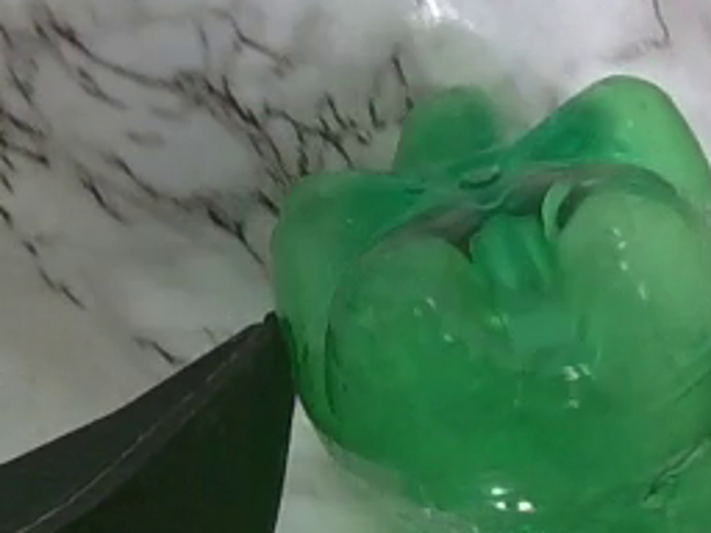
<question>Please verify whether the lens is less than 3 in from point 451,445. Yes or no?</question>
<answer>no</answer>
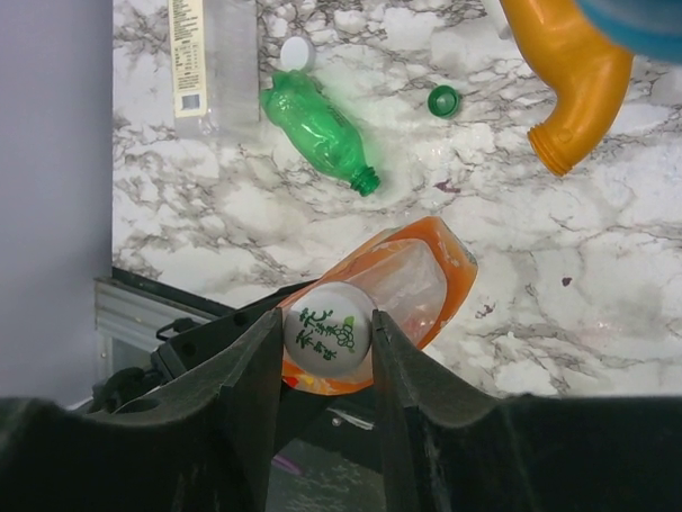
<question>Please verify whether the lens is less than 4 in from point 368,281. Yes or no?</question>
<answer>no</answer>
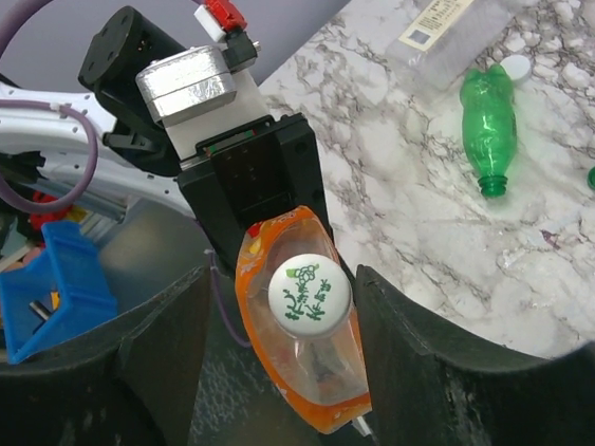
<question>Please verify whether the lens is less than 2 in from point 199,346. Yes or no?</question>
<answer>no</answer>
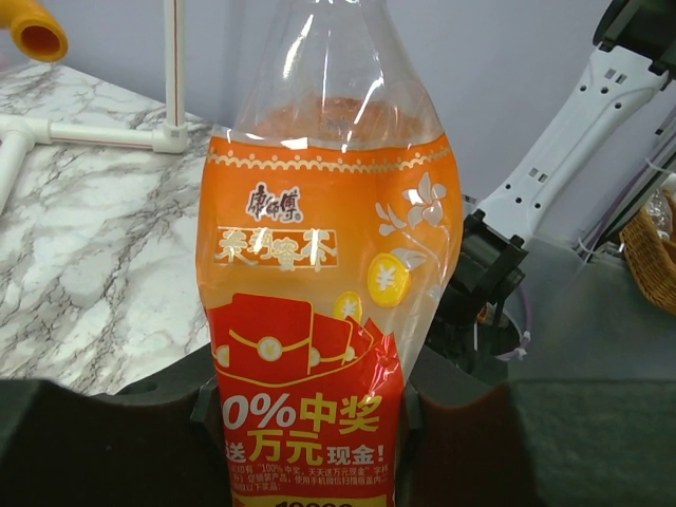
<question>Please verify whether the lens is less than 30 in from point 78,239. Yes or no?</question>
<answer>yes</answer>
